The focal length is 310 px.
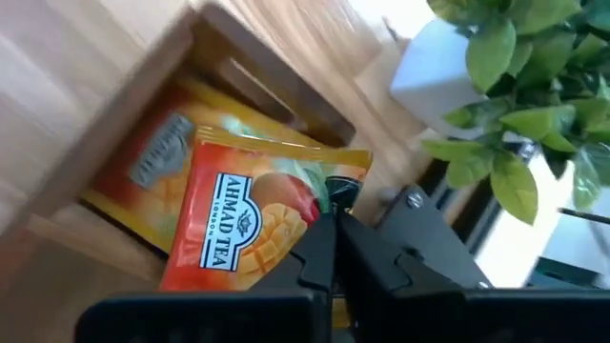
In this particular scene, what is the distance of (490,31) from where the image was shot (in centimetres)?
10.8

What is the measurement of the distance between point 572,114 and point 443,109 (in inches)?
2.85

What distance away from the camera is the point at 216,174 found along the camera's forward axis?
4.28 inches

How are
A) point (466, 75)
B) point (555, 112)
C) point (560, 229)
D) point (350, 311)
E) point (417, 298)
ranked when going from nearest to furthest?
point (417, 298), point (350, 311), point (555, 112), point (466, 75), point (560, 229)

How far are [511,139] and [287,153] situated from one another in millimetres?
89

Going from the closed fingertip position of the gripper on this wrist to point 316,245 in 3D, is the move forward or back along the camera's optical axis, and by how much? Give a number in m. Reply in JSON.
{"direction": "back", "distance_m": 0.031}

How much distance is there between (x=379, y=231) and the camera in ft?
0.595

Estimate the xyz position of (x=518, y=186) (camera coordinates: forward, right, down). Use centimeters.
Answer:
(10.6, 7.2, 0.5)

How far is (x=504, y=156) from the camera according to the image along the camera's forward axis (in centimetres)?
11.3

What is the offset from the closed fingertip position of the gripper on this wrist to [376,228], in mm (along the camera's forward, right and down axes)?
(74, 29, 14)

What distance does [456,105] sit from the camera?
0.173m

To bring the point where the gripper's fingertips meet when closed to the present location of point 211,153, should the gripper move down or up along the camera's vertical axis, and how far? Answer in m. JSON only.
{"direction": "up", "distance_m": 0.025}

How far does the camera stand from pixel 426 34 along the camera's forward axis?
7.76 inches

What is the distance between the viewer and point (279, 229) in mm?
104

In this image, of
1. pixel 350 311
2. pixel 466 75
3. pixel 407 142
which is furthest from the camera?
pixel 407 142

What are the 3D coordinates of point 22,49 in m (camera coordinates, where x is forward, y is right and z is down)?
(0.120, -0.112, -0.048)

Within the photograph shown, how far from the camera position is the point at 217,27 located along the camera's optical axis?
0.154 metres

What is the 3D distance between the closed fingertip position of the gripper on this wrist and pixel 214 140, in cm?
5.4

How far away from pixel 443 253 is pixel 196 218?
0.550ft

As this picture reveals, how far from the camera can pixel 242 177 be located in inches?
4.30

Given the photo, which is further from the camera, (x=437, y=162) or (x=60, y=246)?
(x=437, y=162)

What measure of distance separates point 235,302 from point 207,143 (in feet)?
0.284

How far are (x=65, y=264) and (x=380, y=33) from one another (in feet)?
0.696

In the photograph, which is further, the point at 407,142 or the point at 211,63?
the point at 407,142

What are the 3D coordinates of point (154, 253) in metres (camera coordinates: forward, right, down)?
(0.146, -0.073, 0.039)

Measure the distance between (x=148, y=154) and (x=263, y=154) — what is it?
64 mm

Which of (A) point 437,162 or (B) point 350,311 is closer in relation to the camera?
(B) point 350,311
